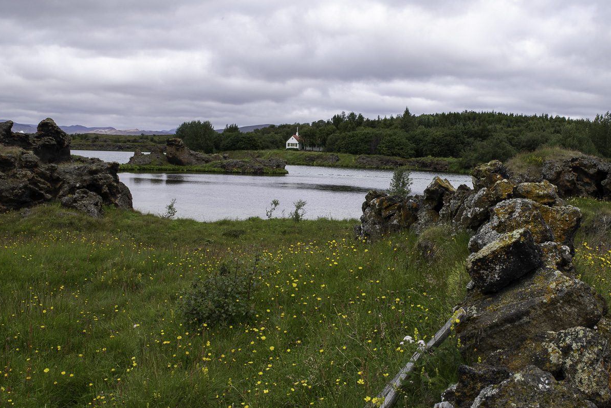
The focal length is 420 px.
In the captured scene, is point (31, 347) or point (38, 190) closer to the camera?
point (31, 347)

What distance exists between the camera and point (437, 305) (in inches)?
236

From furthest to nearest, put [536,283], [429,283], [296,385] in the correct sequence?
1. [429,283]
2. [296,385]
3. [536,283]

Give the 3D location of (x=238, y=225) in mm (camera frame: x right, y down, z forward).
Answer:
(-4261, 1463, 27882)

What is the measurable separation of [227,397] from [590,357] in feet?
13.9

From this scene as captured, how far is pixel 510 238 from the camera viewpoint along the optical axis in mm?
4463

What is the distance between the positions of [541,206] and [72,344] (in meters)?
9.04

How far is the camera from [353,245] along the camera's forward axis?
13072 mm

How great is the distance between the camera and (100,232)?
67.7ft

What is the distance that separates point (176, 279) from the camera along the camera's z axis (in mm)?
11663

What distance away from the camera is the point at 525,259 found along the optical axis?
4.36 m

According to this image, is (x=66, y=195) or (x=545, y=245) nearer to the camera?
(x=545, y=245)

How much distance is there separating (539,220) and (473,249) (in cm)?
111

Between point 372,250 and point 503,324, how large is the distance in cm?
793

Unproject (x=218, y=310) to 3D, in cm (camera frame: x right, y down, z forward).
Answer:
(-157, 199, 778)

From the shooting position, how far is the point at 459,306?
15.9ft

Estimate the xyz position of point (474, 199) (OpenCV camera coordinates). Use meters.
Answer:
(4.21, -0.09, 9.97)

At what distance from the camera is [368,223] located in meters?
16.9

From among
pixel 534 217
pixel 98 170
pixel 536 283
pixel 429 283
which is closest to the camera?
pixel 536 283

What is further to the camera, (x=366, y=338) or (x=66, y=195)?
(x=66, y=195)

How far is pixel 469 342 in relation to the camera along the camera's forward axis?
3.74m

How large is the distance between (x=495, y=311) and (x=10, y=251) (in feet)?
46.1

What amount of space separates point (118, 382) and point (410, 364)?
13.9ft
